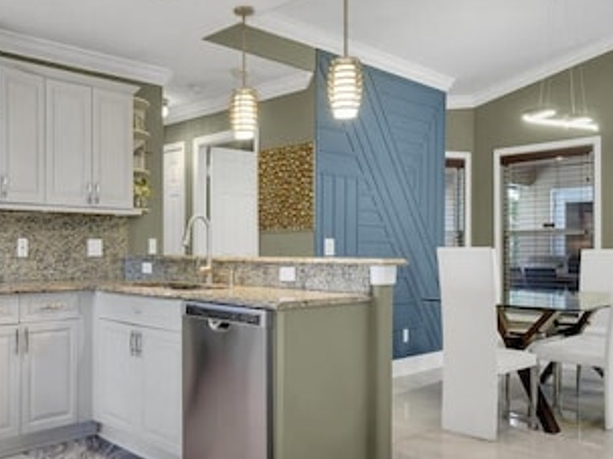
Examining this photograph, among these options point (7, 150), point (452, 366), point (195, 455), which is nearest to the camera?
point (195, 455)

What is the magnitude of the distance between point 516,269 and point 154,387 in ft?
17.4

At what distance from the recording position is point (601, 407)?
4804 millimetres

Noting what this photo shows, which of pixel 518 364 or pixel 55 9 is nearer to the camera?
pixel 55 9

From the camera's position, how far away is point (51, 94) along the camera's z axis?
360cm

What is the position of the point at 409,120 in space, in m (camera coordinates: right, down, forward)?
(0.93, -1.03, 6.01)

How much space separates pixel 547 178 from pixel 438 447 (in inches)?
165

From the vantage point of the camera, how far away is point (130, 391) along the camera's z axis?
3.18 meters

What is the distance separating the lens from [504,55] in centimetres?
624

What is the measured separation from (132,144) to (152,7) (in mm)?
1060

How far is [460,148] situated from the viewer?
7.37 meters

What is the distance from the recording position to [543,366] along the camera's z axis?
493 cm

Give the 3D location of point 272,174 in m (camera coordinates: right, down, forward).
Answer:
(-0.32, -0.46, 5.12)

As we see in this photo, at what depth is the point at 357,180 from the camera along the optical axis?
531 centimetres

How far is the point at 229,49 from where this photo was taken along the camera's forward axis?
4172 millimetres

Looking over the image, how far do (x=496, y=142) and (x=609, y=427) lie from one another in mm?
3793

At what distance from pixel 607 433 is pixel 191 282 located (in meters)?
2.79

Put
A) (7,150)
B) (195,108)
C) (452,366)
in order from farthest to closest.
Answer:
(195,108) → (452,366) → (7,150)

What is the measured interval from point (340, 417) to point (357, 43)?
3.46 metres

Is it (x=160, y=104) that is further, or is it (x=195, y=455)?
(x=160, y=104)

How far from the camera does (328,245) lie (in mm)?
4961

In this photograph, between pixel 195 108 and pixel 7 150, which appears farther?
pixel 195 108

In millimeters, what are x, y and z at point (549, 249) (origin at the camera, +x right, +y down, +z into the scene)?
(2572, 233, 7078)
